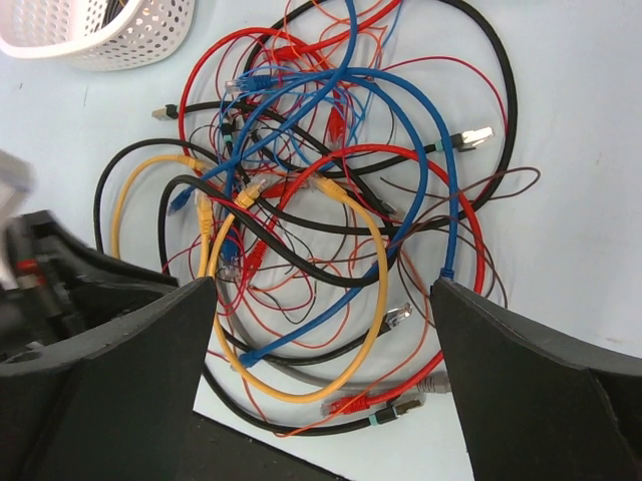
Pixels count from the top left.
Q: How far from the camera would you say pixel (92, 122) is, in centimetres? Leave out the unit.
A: 48
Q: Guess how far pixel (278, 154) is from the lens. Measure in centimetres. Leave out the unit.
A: 37
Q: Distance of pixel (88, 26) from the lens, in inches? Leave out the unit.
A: 19
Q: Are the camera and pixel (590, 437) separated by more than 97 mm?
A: no
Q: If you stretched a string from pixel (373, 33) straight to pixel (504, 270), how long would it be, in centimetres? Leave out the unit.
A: 23
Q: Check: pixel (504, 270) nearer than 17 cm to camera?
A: no
